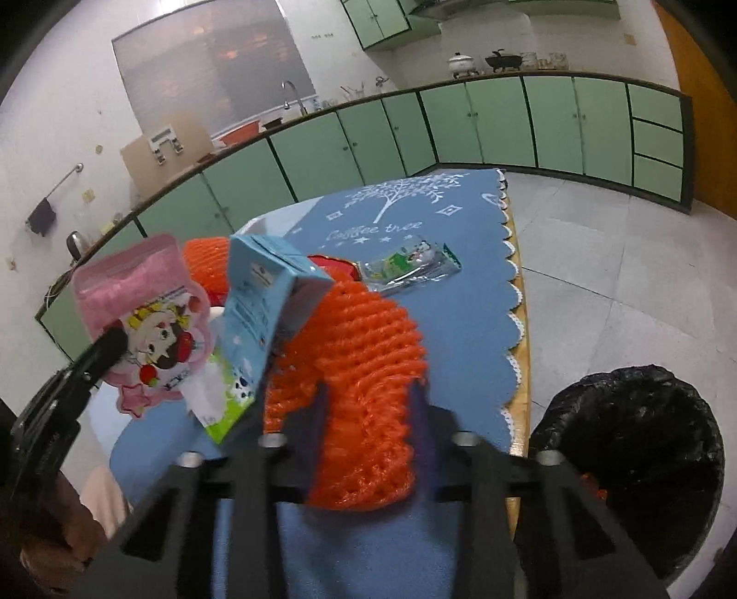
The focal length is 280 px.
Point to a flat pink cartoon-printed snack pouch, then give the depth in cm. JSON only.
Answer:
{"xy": [148, 314], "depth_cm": 14.4}

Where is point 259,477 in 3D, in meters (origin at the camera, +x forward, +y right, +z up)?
(0.061, -0.028, -0.042)

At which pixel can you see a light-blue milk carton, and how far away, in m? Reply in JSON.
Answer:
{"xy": [263, 304], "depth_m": 0.121}

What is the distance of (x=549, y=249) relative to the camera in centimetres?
98.1

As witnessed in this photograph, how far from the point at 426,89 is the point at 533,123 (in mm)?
924

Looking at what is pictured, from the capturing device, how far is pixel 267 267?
0.12 meters

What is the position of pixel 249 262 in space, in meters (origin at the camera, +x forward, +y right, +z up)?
(0.122, -0.056, 0.024)

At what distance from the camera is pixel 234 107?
4.908ft

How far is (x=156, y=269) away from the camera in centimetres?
15.0

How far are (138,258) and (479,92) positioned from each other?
7.387 ft

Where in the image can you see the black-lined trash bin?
[631, 456]

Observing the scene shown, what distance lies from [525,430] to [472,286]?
0.12 meters

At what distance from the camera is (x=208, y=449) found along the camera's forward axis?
160 millimetres

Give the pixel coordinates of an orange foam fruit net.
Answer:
(369, 350)

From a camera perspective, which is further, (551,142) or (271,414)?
(551,142)

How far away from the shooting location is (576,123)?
3.587ft

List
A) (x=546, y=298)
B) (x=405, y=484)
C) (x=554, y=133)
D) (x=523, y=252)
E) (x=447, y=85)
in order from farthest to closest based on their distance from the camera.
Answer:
1. (x=447, y=85)
2. (x=554, y=133)
3. (x=523, y=252)
4. (x=546, y=298)
5. (x=405, y=484)

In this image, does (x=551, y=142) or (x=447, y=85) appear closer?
(x=551, y=142)

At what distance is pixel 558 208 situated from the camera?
1.19 m

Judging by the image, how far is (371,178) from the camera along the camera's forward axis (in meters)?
1.85

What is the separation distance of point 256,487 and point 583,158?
2.12 metres
